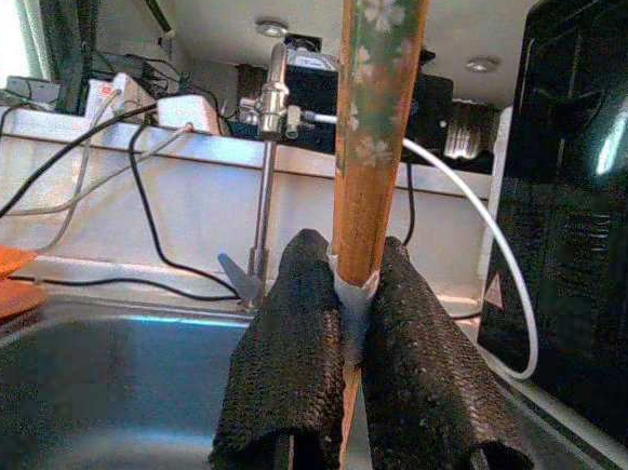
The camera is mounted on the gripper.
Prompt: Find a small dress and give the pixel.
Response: Not in the image

Prompt: Find the wooden utensil and give the pixel.
Response: column 375, row 109

